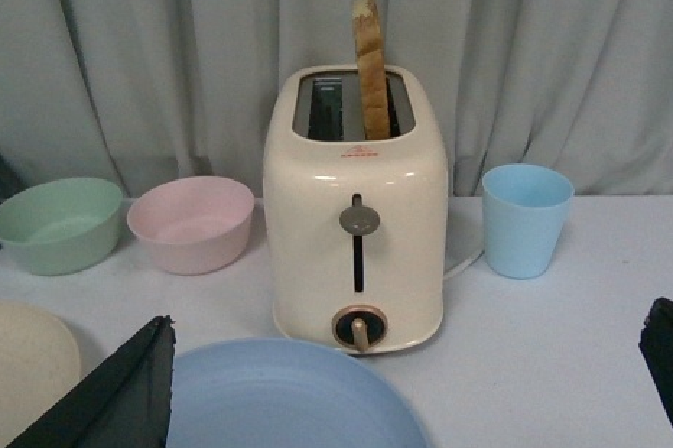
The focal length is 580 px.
| forward TCP travel left to the toaster at pixel 355,205 | 23.1 cm |
| the light blue plate at pixel 291,435 separation from fingertips | 31.2 cm |
